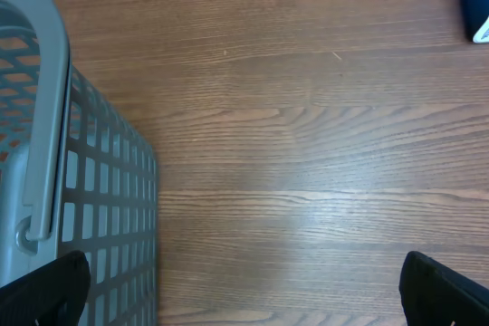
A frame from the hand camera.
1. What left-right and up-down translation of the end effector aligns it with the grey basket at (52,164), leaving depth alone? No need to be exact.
Needs 10 cm left and 0 cm up to point at the grey basket.
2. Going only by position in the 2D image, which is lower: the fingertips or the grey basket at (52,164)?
In the 2D image, the fingertips appear lower than the grey basket at (52,164).
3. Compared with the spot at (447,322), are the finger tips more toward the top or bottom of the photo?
The finger tips are closer to the top edge than the spot at (447,322).
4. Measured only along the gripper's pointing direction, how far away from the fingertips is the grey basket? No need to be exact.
7 cm.
